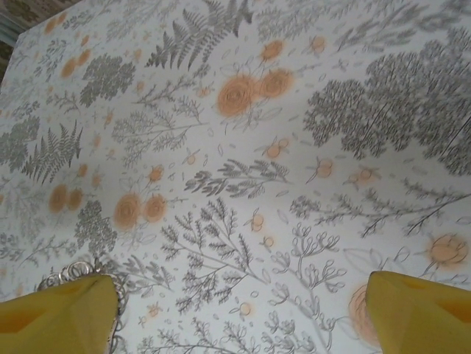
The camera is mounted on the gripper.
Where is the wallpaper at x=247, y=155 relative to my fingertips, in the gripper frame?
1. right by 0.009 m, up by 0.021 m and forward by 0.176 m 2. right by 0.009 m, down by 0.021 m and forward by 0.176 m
2.
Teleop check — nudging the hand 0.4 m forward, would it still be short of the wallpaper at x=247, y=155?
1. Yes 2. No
2.
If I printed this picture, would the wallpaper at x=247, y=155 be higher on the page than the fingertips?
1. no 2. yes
2.
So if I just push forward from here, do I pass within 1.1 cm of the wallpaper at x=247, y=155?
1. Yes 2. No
2.
